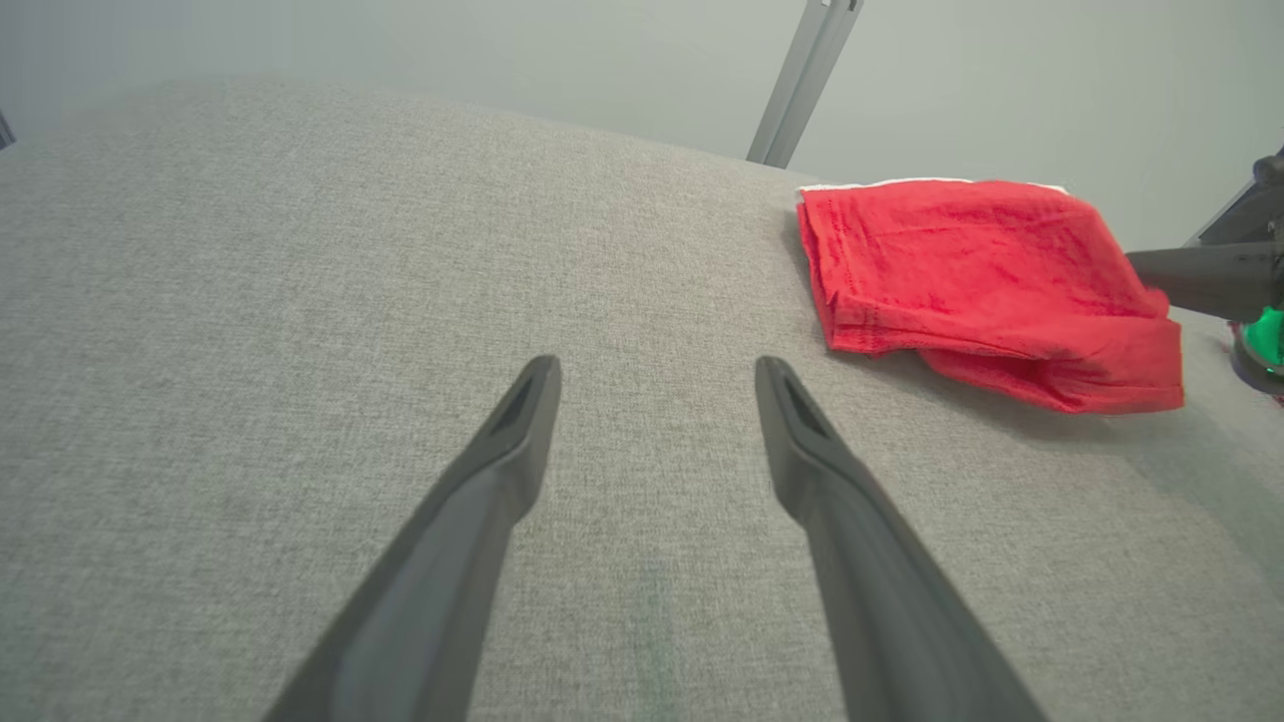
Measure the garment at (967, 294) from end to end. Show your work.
Physical size ~ 17.5 cm
Edge pixels: (813, 289), (1167, 301)
Apparent size = sqrt((1167 - 813)**2 + (301 - 289)**2) = 354 px
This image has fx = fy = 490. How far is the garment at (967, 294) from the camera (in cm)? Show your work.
Depth = focal length * physical size / apparent size = 490 * 17.5 / 354 = 24.2 cm
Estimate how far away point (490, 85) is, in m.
0.60
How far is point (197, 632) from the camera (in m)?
0.11
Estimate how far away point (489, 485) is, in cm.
7.3
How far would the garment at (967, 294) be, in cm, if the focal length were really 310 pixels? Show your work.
Depth = focal length * physical size / apparent size = 310 * 17.5 / 354 = 15.3 cm
